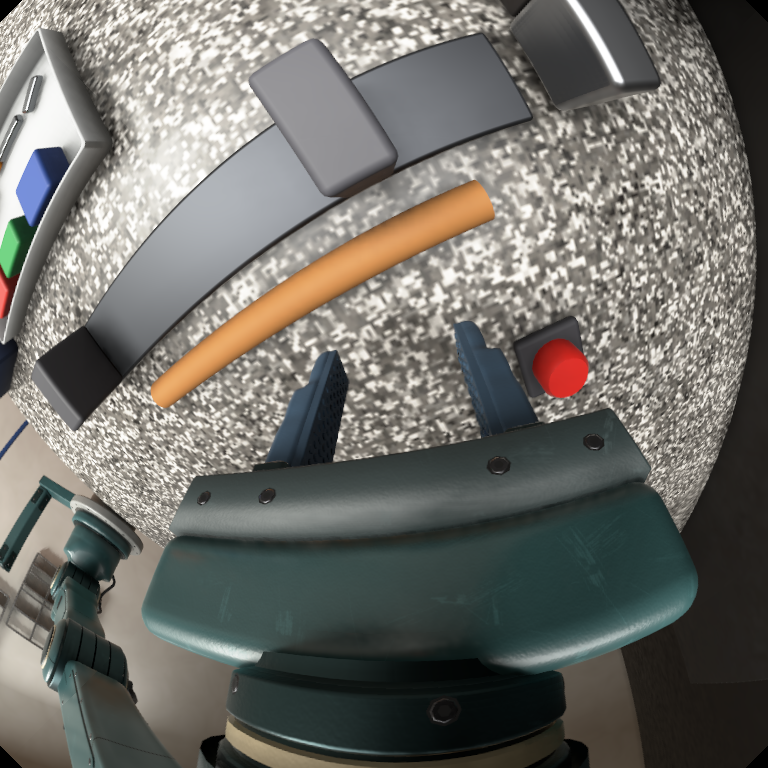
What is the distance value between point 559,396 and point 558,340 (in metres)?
0.037

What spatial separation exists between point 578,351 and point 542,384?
0.032m

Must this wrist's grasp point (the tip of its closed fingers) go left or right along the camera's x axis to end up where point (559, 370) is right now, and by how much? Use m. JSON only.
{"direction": "right", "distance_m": 0.101}

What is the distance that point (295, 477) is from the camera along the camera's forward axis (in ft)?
0.226

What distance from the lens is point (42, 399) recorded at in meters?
0.233

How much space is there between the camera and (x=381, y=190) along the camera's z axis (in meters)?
0.150

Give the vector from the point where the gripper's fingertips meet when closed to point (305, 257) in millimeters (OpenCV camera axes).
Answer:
(-53, -59, 19)

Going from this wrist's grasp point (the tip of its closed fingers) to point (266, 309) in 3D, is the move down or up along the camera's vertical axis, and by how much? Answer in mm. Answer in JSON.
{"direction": "up", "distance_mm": 27}

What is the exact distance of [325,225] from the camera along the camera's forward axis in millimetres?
161

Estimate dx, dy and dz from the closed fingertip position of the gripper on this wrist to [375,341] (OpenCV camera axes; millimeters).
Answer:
(-12, -13, 50)

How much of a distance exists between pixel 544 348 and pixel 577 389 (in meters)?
0.036

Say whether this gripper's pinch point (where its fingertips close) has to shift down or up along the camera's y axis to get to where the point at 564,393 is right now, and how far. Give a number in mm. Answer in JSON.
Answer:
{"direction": "down", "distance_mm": 21}

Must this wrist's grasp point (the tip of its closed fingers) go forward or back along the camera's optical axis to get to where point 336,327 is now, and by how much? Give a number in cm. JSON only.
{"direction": "forward", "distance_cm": 4.4}

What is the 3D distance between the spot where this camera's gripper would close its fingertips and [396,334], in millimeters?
50

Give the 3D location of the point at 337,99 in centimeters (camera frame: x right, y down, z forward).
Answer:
(-1.5, -9.2, 7.3)

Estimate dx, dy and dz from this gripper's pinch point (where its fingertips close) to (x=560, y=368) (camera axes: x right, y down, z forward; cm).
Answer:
(10.2, 0.5, 2.3)

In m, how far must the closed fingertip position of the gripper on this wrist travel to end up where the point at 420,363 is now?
0.061

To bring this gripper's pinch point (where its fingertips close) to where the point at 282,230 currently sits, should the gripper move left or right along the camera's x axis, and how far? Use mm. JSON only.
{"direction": "left", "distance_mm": 61}

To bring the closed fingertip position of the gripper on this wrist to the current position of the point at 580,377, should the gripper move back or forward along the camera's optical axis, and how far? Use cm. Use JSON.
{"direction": "forward", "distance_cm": 2.7}

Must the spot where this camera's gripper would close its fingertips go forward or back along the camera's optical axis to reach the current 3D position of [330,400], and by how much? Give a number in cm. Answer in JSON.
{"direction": "back", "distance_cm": 2.5}
